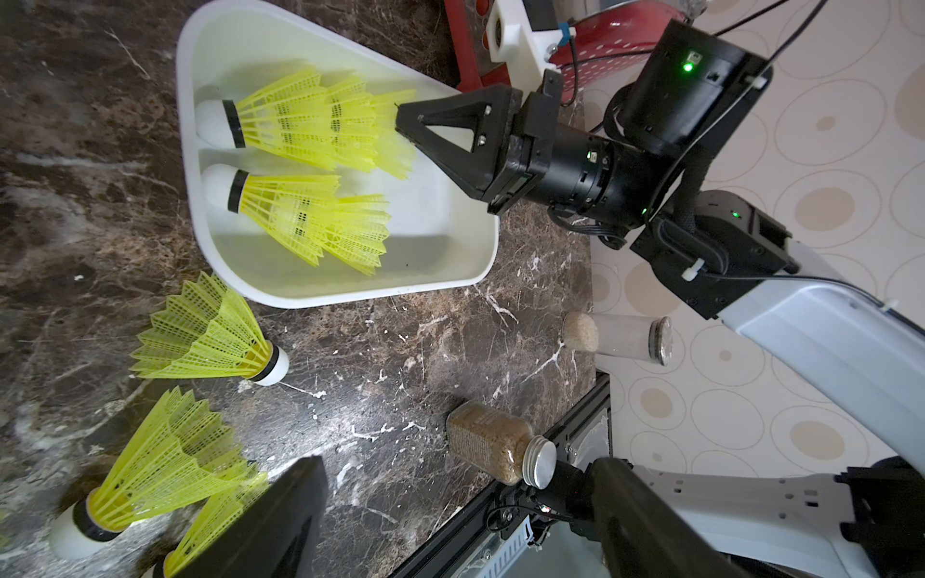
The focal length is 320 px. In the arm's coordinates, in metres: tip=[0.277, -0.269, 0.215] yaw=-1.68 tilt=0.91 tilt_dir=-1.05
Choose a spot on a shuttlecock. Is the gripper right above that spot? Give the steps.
Shuttlecock: pixel (181, 460)
Where the gripper would land: (270, 372)
Gap right in the picture ≈ -0.049 m
Gap up in the picture ≈ -0.031 m
Picture right, in the arm's axes = (cos(yaw), sin(yaw)) = (cos(-1.68), sin(-1.68)) = (-0.109, -0.994)
Picture up, in the arm's axes = (-sin(yaw), cos(yaw)) = (0.994, -0.109)
Move = gap right * picture right + gap up * picture up = -0.049 * (-0.109, -0.994) + (-0.031) * (0.994, -0.109) = (-0.025, 0.052) m
Goal = tip + move = (0.277, -0.269) + (-0.025, 0.052) = (0.252, -0.217) m
Distance to move = sqrt((-0.025)^2 + 0.052^2) = 0.058 m
Lined up (within 0.02 m)? 0.058 >= 0.02, so no
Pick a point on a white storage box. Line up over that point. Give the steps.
White storage box: pixel (245, 43)
Where the gripper would land: (270, 372)
Gap right in the picture ≈ -0.022 m
Gap up in the picture ≈ 0.188 m
Picture right, in the arm's axes = (cos(yaw), sin(yaw)) = (cos(-1.68), sin(-1.68)) = (-0.109, -0.994)
Picture up, in the arm's axes = (-sin(yaw), cos(yaw)) = (0.994, -0.109)
Move = gap right * picture right + gap up * picture up = -0.022 * (-0.109, -0.994) + 0.188 * (0.994, -0.109) = (0.189, 0.001) m
Goal = tip + move = (0.277, -0.269) + (0.189, 0.001) = (0.466, -0.268) m
Distance to move = sqrt(0.189^2 + 0.001^2) = 0.189 m
Lined up already (within 0.02 m)? 0.189 >= 0.02, so no
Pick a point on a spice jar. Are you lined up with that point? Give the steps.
Spice jar: pixel (493, 440)
Where the gripper would land: (270, 372)
Gap right in the picture ≈ 0.189 m
Gap up in the picture ≈ -0.088 m
Picture right, in the arm's axes = (cos(yaw), sin(yaw)) = (cos(-1.68), sin(-1.68)) = (-0.109, -0.994)
Picture up, in the arm's axes = (-sin(yaw), cos(yaw)) = (0.994, -0.109)
Move = gap right * picture right + gap up * picture up = 0.189 * (-0.109, -0.994) + (-0.088) * (0.994, -0.109) = (-0.108, -0.178) m
Goal = tip + move = (0.277, -0.269) + (-0.108, -0.178) = (0.169, -0.447) m
Distance to move = sqrt((-0.108)^2 + (-0.178)^2) = 0.208 m
Lined up (within 0.02 m)? 0.208 >= 0.02, so no
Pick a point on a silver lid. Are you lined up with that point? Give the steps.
Silver lid: pixel (541, 448)
Where the gripper would land: (270, 372)
Gap right in the picture ≈ 0.207 m
Gap up in the picture ≈ -0.088 m
Picture right, in the arm's axes = (cos(yaw), sin(yaw)) = (cos(-1.68), sin(-1.68)) = (-0.109, -0.994)
Picture up, in the arm's axes = (-sin(yaw), cos(yaw)) = (0.994, -0.109)
Move = gap right * picture right + gap up * picture up = 0.207 * (-0.109, -0.994) + (-0.088) * (0.994, -0.109) = (-0.110, -0.196) m
Goal = tip + move = (0.277, -0.269) + (-0.110, -0.196) = (0.167, -0.465) m
Distance to move = sqrt((-0.110)^2 + (-0.196)^2) = 0.225 m
Lined up (within 0.02 m)? 0.225 >= 0.02, so no
